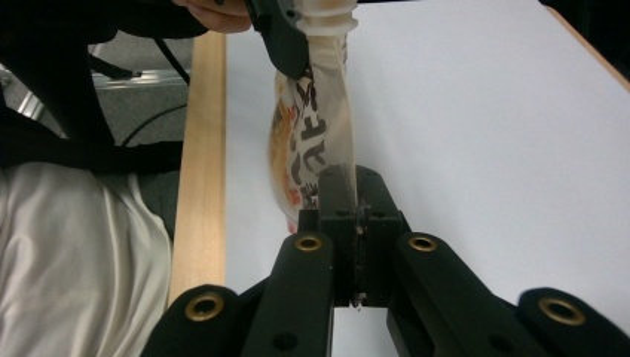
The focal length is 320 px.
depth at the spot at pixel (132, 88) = 1263 mm
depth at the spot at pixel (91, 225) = 319 mm
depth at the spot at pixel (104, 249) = 314 mm
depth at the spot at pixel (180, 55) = 1369 mm
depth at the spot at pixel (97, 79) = 1252 mm
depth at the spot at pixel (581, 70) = 427 mm
